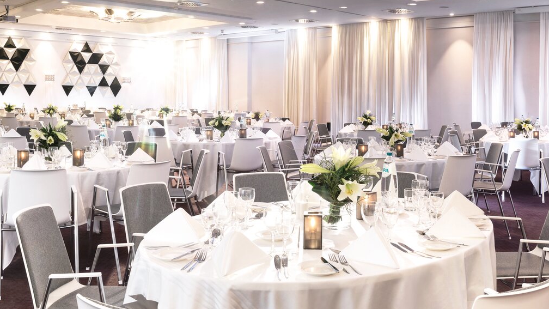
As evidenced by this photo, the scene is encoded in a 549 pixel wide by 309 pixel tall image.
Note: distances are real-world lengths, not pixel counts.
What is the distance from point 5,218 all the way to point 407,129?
21.4ft

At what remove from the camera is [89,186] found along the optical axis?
19.5 ft

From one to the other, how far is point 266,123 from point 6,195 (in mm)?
9941

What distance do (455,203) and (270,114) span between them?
17370mm

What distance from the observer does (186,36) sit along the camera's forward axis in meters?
22.5

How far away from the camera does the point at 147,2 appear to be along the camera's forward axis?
15371 mm

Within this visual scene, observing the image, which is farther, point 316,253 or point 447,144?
point 447,144

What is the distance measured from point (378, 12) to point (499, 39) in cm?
284

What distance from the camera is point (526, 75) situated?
14670mm

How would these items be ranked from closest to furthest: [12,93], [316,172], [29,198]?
[316,172] → [29,198] → [12,93]

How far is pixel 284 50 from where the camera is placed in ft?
65.6

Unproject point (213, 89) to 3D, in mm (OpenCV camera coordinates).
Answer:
(-1920, -2123, 22375)

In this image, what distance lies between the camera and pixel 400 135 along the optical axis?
6988 millimetres

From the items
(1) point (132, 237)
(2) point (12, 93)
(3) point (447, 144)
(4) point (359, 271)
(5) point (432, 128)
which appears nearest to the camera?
(4) point (359, 271)

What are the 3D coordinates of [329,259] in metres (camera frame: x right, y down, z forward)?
(0.22, 0.41, 2.58)

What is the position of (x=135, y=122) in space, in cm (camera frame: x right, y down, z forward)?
(-304, -70, 1549)

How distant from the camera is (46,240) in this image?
328 cm

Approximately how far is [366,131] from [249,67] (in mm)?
10934

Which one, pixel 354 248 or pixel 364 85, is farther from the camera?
pixel 364 85

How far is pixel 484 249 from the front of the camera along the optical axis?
2.86 m

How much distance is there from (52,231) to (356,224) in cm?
146

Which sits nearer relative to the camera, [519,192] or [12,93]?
[519,192]

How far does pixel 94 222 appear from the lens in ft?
22.6
